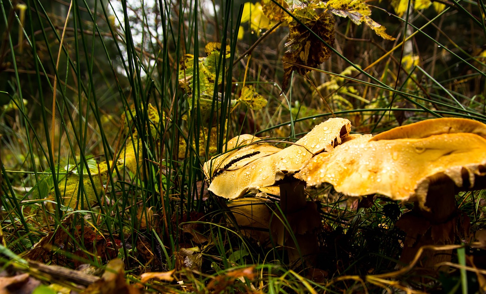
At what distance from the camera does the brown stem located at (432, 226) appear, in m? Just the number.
0.235

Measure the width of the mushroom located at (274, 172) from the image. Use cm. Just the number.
10.9

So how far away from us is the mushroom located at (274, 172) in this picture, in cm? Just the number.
24.3

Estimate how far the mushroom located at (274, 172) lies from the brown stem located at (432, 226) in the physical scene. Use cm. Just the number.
10.8

